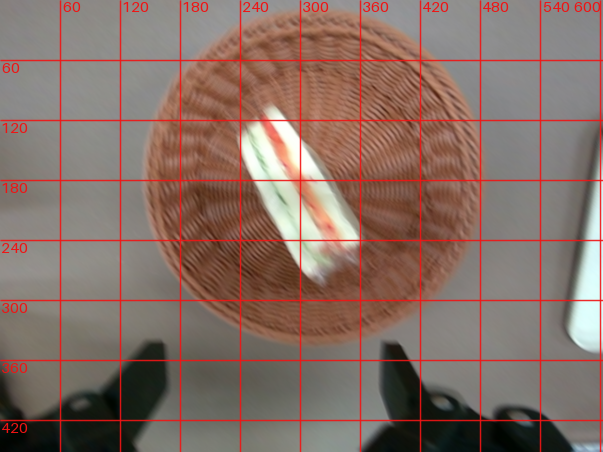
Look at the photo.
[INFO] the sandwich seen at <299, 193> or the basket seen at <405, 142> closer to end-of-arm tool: sandwich
